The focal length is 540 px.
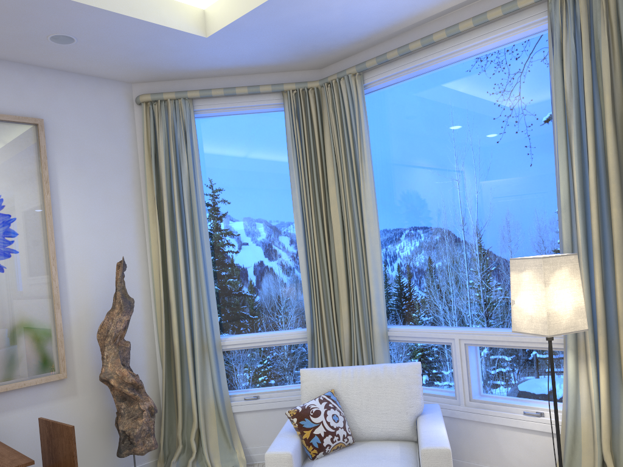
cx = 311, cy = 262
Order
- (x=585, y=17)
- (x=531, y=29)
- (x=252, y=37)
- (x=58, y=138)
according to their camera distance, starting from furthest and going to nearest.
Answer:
(x=58, y=138), (x=252, y=37), (x=531, y=29), (x=585, y=17)

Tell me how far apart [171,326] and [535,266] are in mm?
2213

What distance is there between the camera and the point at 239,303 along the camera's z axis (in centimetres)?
355

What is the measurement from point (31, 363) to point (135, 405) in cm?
60

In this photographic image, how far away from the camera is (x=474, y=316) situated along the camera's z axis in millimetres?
2939

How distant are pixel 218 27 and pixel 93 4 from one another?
2.03 ft

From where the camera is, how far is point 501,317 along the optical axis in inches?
111

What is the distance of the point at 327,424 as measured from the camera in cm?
256

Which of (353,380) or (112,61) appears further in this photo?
(112,61)

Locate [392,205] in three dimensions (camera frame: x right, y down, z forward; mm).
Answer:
(492, -343, 3265)

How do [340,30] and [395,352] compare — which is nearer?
[340,30]

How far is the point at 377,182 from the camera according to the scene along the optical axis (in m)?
3.33

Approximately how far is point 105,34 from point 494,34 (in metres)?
1.94

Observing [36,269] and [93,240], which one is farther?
[93,240]

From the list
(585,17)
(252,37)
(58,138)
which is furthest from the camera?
(58,138)

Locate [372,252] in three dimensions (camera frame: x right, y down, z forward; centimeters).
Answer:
(36, -6, 324)

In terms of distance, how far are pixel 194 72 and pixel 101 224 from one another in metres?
1.10

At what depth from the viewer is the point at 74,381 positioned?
3084 millimetres

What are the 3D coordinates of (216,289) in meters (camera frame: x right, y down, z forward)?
(-0.62, 0.18, 3.55)

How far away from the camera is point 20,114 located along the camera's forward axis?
9.73 ft

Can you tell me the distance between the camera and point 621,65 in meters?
2.25

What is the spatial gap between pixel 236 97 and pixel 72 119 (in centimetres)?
99

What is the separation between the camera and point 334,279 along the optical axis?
3458 mm
